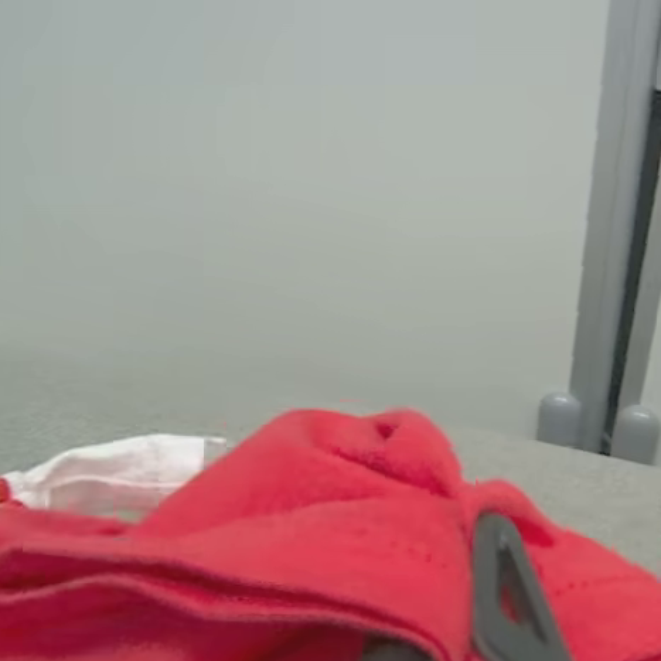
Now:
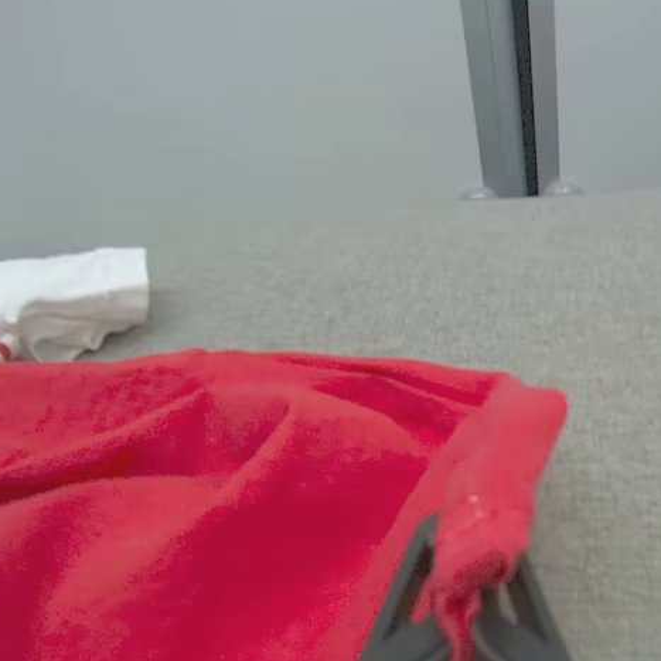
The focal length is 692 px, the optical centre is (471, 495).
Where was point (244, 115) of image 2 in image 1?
[375, 285]
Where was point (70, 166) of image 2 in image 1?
[212, 286]
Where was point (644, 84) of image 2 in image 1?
out of view
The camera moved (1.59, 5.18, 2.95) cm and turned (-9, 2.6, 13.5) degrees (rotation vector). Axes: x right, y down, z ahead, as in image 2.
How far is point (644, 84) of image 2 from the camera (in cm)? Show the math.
In image 1: out of view, so can't triangulate
Depth ≈ 49.1 cm
